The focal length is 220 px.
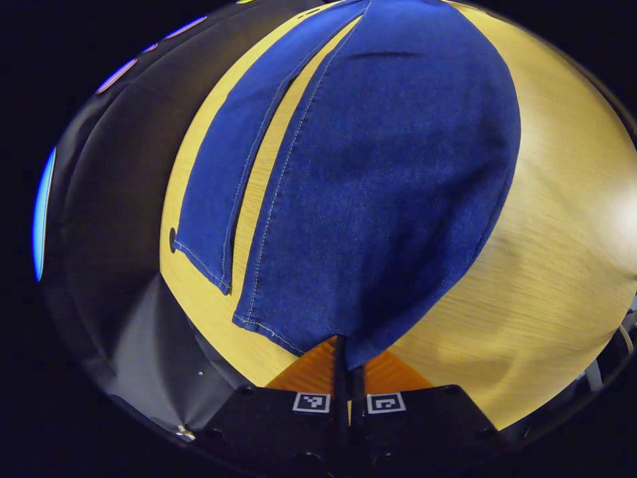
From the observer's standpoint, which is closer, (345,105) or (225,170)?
(345,105)

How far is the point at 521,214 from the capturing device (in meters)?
0.069

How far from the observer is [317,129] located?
0.138m

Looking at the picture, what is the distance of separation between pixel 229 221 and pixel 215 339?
0.216m

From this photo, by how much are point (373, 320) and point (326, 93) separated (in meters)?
0.191

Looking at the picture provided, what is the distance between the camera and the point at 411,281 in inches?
4.01

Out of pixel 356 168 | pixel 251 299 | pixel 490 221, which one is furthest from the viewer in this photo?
pixel 251 299

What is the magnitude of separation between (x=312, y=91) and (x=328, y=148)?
7.7 centimetres

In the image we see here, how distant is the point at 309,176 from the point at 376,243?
0.231 ft

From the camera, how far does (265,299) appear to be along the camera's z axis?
0.557ft

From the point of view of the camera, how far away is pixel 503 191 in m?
0.071

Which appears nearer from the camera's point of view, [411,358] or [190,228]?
[411,358]

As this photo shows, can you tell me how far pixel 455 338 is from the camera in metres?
0.090

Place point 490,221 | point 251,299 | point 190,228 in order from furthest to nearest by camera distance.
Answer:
point 190,228, point 251,299, point 490,221

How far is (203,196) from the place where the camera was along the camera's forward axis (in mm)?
248

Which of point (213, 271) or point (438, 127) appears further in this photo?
point (213, 271)

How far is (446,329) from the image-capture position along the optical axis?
3.67 inches

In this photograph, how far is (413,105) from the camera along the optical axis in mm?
95

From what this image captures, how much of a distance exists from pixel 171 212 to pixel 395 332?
461 mm

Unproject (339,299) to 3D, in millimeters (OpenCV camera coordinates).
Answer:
(12, 43, 129)

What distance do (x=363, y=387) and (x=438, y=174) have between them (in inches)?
4.78

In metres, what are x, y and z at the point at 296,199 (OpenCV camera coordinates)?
(-0.016, -0.032, 0.148)

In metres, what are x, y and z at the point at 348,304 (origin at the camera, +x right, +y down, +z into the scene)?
(0.017, 0.046, 0.125)
